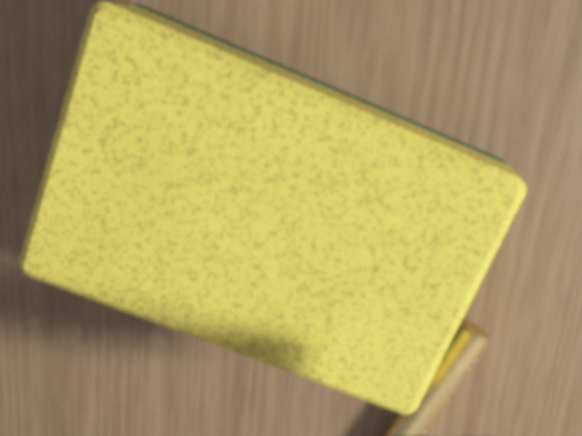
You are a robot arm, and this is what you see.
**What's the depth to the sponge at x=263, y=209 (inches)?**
The depth is 6.0 inches.

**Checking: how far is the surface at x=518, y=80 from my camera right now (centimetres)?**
That's 16.2 centimetres.

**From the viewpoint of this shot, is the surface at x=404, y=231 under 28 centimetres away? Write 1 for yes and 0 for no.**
1

